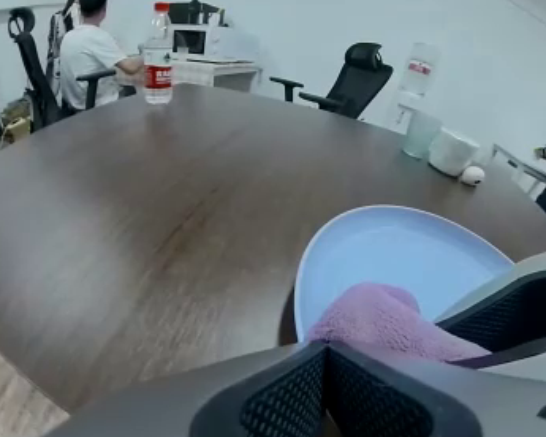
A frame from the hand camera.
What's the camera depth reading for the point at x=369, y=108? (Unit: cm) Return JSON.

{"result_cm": 223.5}

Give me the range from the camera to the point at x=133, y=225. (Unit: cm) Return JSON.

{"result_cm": 21.9}

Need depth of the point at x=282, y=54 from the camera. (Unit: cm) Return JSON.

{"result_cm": 228.2}

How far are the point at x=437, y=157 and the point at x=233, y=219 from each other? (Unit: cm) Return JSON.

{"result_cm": 48.9}

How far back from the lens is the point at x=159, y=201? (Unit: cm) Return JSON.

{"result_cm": 25.1}

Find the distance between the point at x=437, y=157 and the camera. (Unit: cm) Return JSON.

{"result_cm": 46.2}

